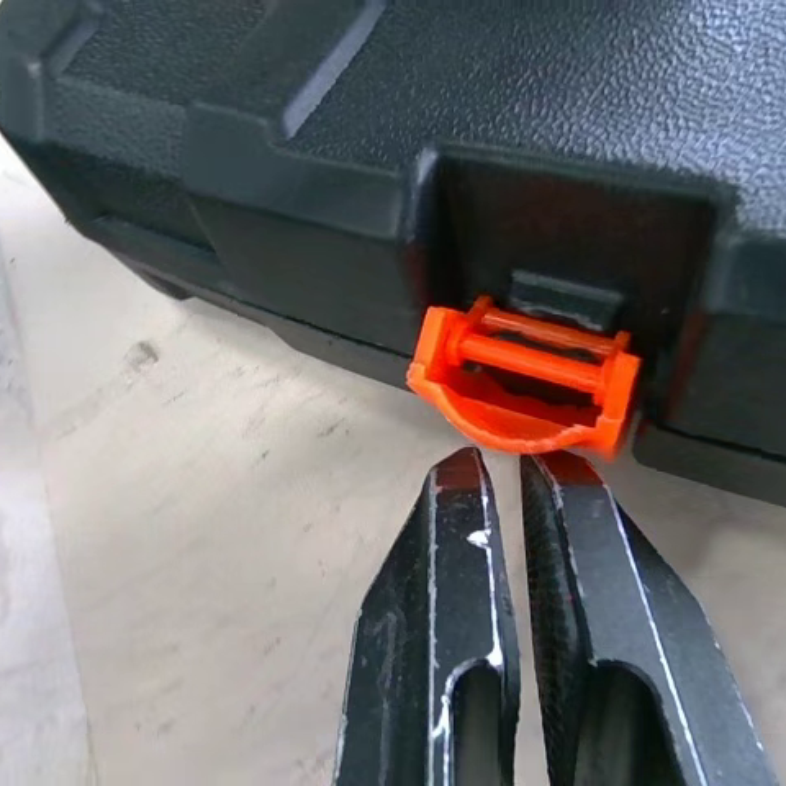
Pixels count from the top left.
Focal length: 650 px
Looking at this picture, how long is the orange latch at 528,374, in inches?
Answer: 1.1 in
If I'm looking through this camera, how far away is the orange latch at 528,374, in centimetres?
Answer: 8.3 cm
